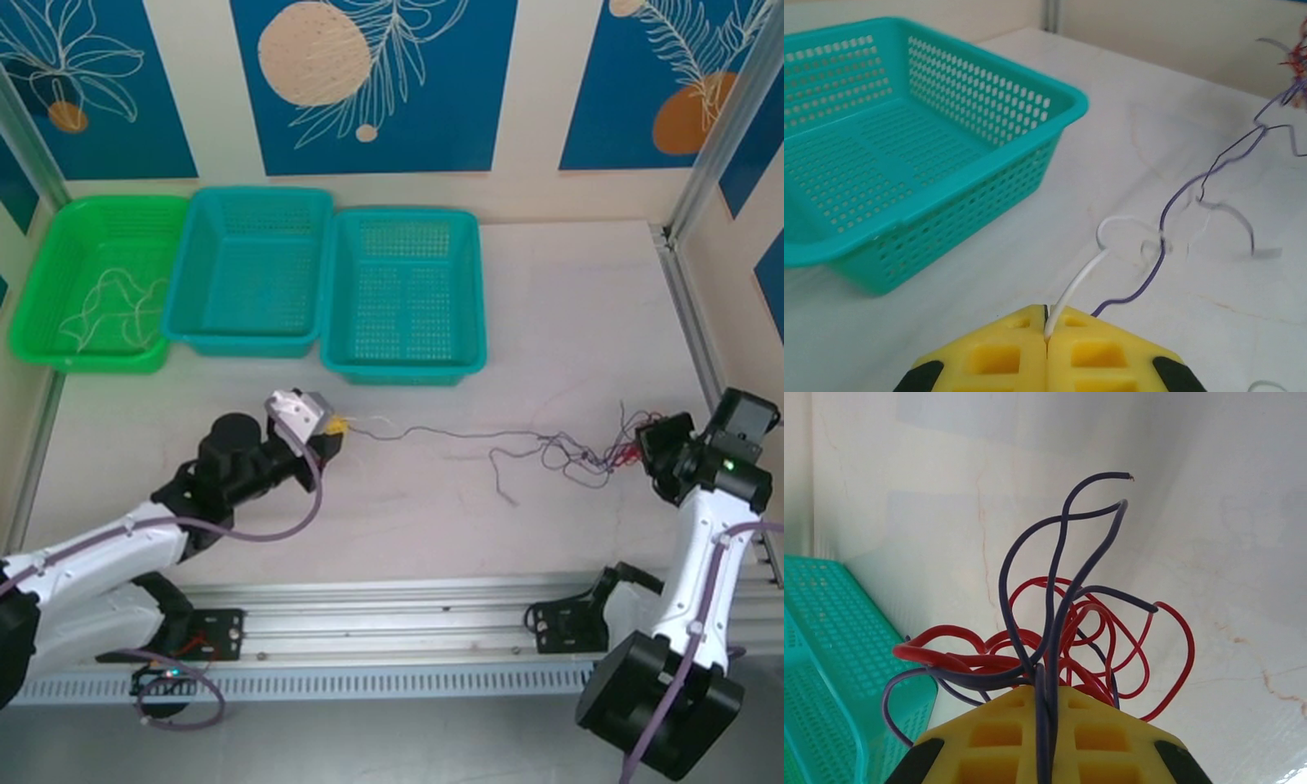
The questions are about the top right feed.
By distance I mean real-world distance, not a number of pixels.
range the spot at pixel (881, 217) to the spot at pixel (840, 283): 5 inches
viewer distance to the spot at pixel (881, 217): 7 inches
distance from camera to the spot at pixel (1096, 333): 3 inches
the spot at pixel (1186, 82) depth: 23 inches
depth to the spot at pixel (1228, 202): 14 inches
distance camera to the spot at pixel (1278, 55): 22 inches
